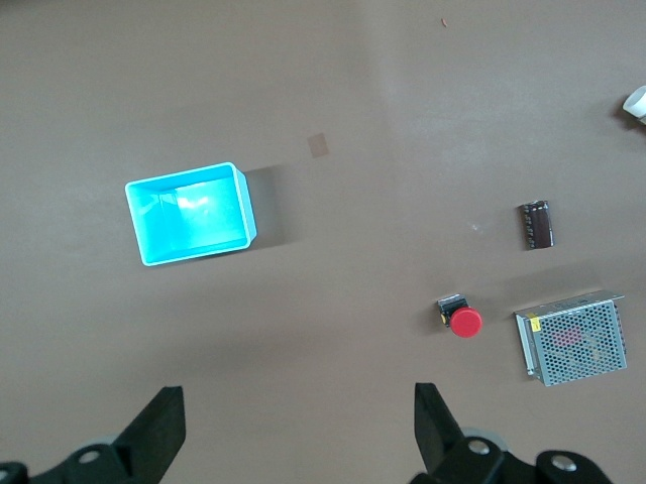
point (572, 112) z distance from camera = 51.6 cm
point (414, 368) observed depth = 56.7 cm
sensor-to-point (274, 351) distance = 57.6 cm
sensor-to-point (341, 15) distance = 51.9 cm
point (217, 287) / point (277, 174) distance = 18.5 cm
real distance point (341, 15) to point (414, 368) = 50.1 cm
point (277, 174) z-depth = 54.7 cm
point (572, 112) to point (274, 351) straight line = 52.8 cm
